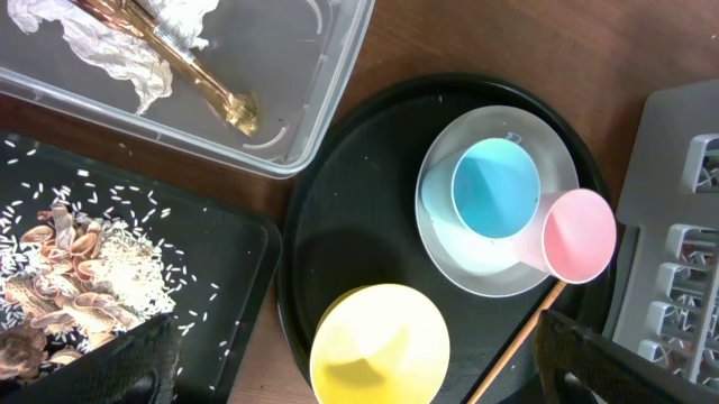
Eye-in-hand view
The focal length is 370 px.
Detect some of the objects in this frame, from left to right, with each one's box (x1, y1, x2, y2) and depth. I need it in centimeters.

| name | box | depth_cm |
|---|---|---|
| clear plastic container | [0, 0, 374, 178] | 32.0 |
| black rectangular tray | [0, 131, 281, 403] | 31.0 |
| crumpled white tissue | [8, 0, 219, 114] | 27.2 |
| shiny brown wrapper | [71, 0, 260, 137] | 27.6 |
| round black tray | [276, 74, 616, 403] | 33.9 |
| yellow cup | [310, 284, 449, 404] | 34.3 |
| gray plate | [415, 105, 579, 297] | 37.2 |
| blue cup | [420, 138, 540, 239] | 31.2 |
| wooden stick | [467, 281, 566, 404] | 39.0 |
| pink cup | [513, 189, 617, 284] | 30.5 |
| gray plastic basket | [608, 80, 719, 392] | 35.2 |

